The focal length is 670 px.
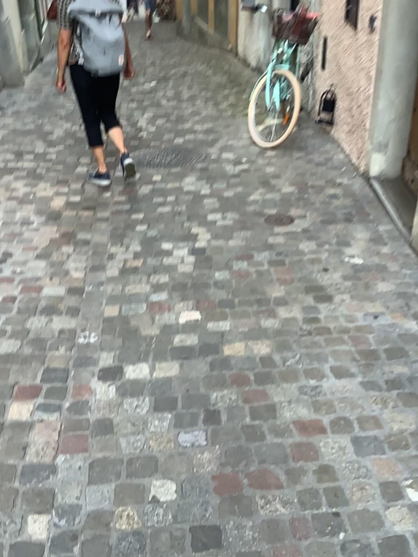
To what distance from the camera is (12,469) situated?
2203 millimetres

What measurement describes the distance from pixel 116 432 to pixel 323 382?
32.2 inches

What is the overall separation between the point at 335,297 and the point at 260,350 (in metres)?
0.63

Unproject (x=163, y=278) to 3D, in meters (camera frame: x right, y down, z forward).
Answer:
(-0.25, 0.00, 3.61)

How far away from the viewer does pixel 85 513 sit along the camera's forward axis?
2035 millimetres

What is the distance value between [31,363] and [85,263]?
108 cm

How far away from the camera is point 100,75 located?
4546 mm

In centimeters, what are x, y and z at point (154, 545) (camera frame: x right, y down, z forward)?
(-16, 75, 191)

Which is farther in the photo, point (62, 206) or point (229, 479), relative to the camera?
point (62, 206)

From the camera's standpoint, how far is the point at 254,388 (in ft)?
8.56

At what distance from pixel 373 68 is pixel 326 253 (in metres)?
1.25

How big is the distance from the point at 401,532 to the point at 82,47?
3624 millimetres

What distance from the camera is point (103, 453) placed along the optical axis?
2289mm

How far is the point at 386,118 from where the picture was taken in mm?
4106

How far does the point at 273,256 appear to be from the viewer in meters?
3.81

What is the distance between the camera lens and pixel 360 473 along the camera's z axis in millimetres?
2129

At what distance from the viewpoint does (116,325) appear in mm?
3137

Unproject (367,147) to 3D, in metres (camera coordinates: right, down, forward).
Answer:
(1.03, -0.86, 4.31)

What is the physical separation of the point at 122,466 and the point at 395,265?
2.00m
